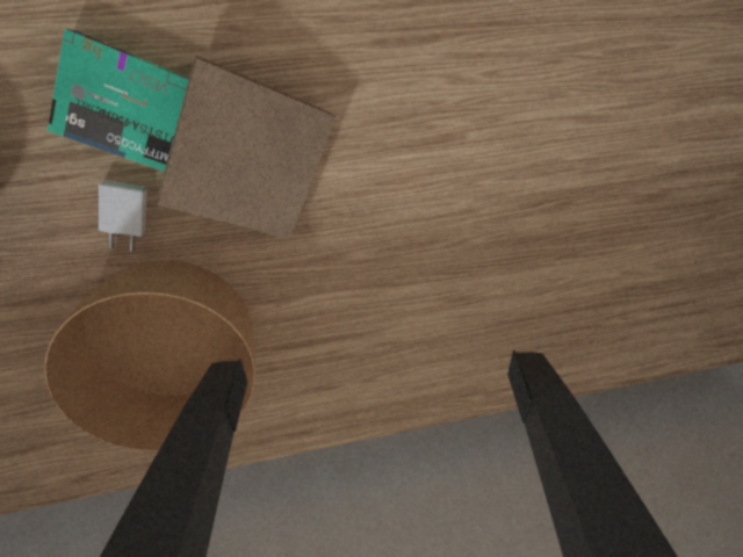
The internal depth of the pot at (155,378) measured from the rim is 8cm.
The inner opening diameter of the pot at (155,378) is 18cm.
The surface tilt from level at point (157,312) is 0°.
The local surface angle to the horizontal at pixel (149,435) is 89°.
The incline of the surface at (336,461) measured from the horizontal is 90°.
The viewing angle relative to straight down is 28°.
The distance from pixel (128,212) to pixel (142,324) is 13cm.
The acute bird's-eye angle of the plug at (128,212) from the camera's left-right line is 76°.
